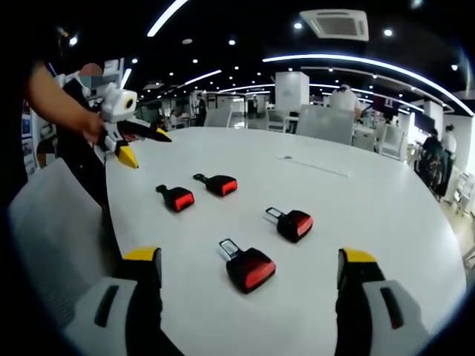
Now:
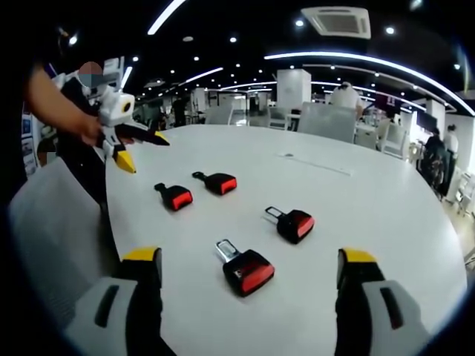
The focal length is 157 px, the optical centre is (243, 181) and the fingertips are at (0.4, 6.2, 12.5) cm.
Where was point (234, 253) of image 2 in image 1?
[237, 251]
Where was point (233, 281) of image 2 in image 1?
[236, 279]
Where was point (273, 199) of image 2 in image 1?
[273, 200]
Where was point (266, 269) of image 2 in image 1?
[268, 266]
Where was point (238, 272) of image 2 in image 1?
[241, 270]
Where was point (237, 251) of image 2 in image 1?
[240, 249]
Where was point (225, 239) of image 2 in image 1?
[228, 238]
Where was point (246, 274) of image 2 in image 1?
[249, 271]
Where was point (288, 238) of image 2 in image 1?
[288, 237]
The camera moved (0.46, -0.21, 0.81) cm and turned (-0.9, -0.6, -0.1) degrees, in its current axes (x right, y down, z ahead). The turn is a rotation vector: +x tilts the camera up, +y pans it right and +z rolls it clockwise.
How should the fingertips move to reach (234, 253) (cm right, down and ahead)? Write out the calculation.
Match in image 1: (237, 251)
Lens distortion: small
With the camera's turn undone = (237, 251) rotated by (0.9, 0.6, 0.1) degrees = (239, 248)
Parallax in x = 239 - 234 = 5 px, too small to triangulate
Depth by eye ≈ 20.1 cm
Right of the camera ≈ -1.2 cm
Down from the camera ≈ 10.0 cm
Offset = (right, down, depth) - fingertips = (-1.2, 10.0, 20.1) - (0.4, 6.2, 12.5) = (-1.6, 3.8, 7.6) cm
Between the fingers? no
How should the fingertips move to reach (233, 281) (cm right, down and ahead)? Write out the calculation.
Match in image 1: (236, 279)
Lens distortion: too large to triangulate
Depth by eye ≈ 15.1 cm
Right of the camera ≈ -1.1 cm
Down from the camera ≈ 11.3 cm
Offset = (right, down, depth) - fingertips = (-1.1, 11.3, 15.1) - (0.4, 6.2, 12.5) = (-1.5, 5.1, 2.6) cm
Between the fingers? no
